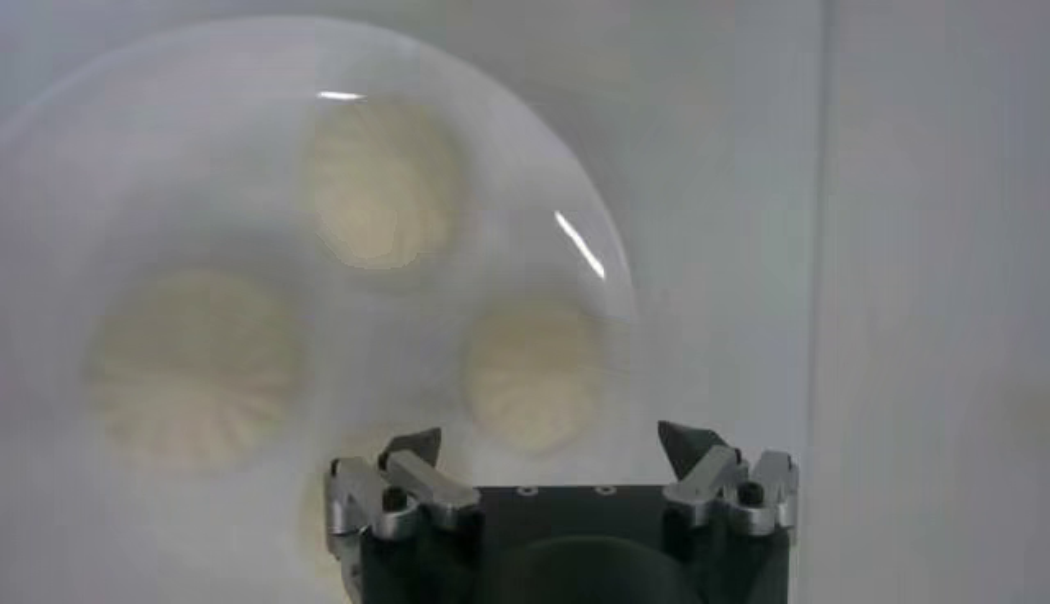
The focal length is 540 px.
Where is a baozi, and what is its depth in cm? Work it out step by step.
Location: (532, 376)
Edge pixels: (509, 447), (558, 299)
Size in the image = √((558 − 509)² + (447 − 299)²) = 156 px
Actual size ≈ 8.7 cm
Depth = focal length × actual size ÷ size in the image = 540 × 8.7 ÷ 156 = 30.1 cm
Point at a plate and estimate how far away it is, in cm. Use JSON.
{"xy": [181, 166], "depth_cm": 23.1}
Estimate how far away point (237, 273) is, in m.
0.244
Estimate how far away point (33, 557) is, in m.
0.204
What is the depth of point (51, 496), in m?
0.210
